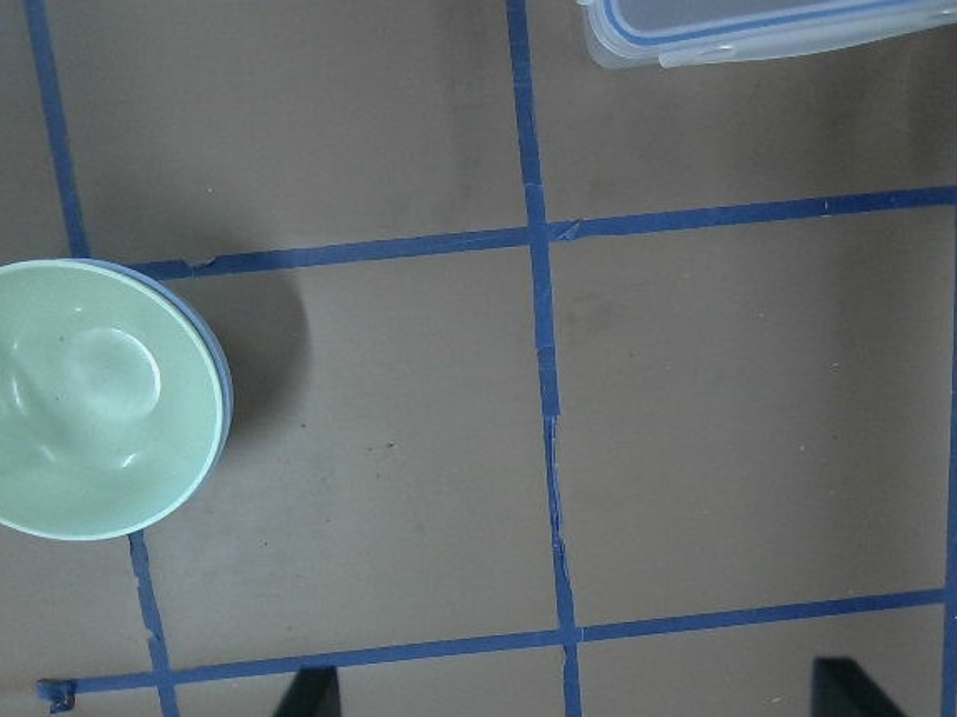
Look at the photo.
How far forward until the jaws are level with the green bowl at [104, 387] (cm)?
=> 26
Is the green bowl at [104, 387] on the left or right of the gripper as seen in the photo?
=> left
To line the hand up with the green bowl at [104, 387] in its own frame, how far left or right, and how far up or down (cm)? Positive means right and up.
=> -23, 4
